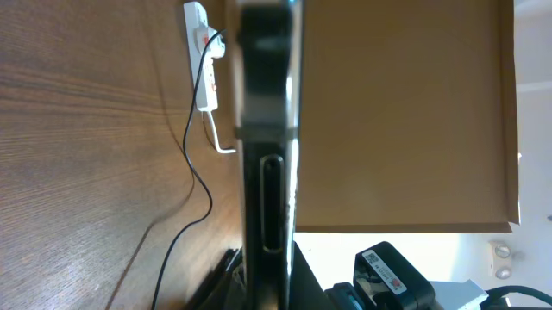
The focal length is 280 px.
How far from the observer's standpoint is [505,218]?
2.567 ft

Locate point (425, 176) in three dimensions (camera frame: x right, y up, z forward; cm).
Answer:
(43.8, -6.0, 81.9)

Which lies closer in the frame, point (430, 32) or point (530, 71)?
point (430, 32)

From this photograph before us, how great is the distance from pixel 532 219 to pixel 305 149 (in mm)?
2396

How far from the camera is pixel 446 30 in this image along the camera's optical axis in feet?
2.495

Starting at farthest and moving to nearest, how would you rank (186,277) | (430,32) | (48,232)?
1. (430,32)
2. (186,277)
3. (48,232)

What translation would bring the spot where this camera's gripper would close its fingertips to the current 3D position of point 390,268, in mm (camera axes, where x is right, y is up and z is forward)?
(68, -33, 70)

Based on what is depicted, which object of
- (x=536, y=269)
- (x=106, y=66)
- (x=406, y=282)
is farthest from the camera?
(x=536, y=269)

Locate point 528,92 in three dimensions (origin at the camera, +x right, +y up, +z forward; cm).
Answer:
(187.4, 47.0, 206.3)

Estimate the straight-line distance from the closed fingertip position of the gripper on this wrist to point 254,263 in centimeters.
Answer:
3.4

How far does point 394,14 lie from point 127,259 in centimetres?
86.4

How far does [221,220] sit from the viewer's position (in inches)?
24.45

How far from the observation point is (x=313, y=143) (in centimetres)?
90.1

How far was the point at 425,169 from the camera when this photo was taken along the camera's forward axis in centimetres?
81.6

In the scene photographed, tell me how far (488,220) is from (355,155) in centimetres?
41.5

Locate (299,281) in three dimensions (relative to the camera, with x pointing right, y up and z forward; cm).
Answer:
(0.5, -3.0, 6.6)

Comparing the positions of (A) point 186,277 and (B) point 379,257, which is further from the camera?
(A) point 186,277

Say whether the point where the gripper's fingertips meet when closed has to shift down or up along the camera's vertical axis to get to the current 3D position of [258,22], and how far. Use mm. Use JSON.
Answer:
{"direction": "up", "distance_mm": 55}

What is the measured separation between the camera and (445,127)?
0.789 metres

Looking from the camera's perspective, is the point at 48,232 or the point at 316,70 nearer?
the point at 48,232

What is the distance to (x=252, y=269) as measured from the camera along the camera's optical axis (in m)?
0.063

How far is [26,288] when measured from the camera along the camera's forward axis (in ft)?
0.712

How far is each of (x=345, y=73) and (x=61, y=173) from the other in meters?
0.762

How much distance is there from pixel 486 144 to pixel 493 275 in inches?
89.92

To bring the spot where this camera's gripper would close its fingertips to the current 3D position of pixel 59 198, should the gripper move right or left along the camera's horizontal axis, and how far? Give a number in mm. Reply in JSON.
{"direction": "left", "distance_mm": 195}

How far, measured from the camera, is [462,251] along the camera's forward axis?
237.4 centimetres

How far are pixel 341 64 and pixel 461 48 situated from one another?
32.3 cm
